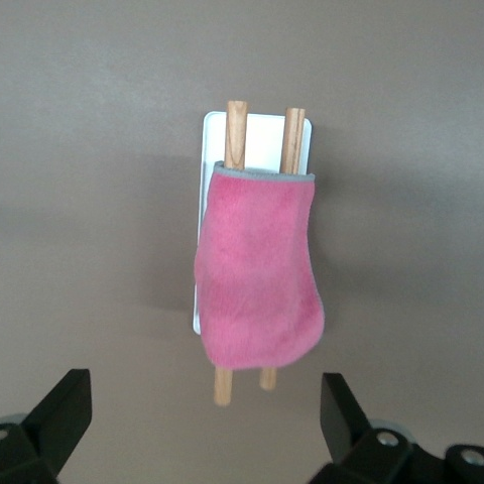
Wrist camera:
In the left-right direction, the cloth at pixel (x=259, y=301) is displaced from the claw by 0.032 m to the right.
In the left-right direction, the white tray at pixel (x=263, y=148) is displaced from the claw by 0.041 m to the right.
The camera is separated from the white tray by 0.387 m.
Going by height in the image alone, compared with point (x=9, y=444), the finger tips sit higher.
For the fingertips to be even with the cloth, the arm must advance 0.147 m.
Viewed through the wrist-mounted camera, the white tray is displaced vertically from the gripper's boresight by 0.139 m up.
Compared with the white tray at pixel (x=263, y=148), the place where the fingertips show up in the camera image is lower.
